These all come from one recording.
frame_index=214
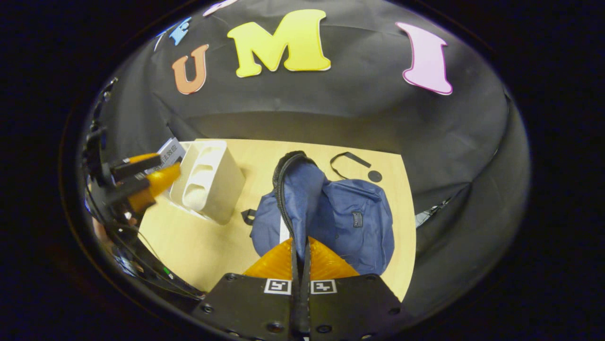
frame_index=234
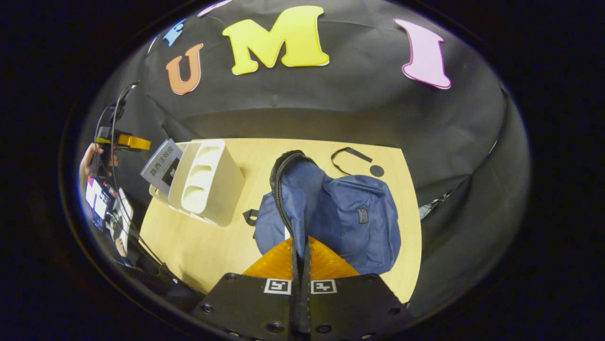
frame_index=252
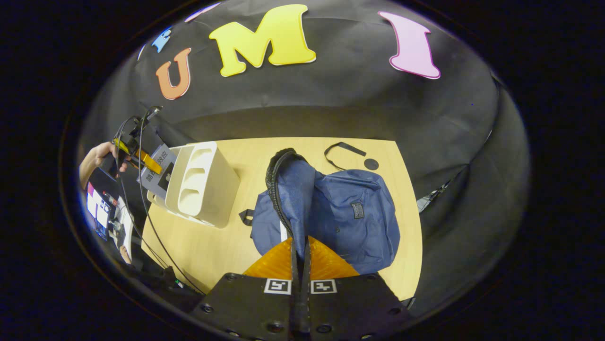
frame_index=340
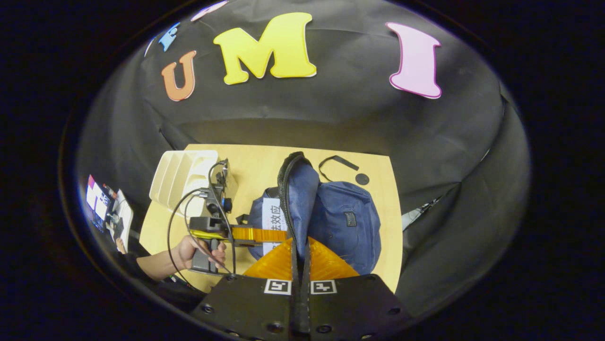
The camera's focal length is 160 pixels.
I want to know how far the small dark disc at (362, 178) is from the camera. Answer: 53.9 centimetres
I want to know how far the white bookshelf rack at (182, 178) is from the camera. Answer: 42.0 centimetres
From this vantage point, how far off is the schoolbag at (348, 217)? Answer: 39.8 centimetres
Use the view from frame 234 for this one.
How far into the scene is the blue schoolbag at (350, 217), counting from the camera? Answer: 37.2 centimetres
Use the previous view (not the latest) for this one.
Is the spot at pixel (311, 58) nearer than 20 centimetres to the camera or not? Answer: nope
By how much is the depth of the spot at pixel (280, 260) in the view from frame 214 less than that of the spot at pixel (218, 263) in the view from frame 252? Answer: 23.7 centimetres
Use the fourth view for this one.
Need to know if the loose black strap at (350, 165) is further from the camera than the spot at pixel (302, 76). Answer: yep
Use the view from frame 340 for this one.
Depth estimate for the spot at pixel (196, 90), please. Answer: 44.3 centimetres
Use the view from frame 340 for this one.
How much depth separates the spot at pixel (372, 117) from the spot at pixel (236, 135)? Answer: 21.8 centimetres
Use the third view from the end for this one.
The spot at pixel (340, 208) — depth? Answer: 39.0 centimetres
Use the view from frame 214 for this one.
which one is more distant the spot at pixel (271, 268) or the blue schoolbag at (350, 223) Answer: the blue schoolbag at (350, 223)
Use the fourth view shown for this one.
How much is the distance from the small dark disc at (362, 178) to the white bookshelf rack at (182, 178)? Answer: 67.0 centimetres
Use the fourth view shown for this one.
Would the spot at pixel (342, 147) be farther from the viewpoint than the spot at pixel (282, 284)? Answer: yep
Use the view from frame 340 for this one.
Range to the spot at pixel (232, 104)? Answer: 50.1 centimetres
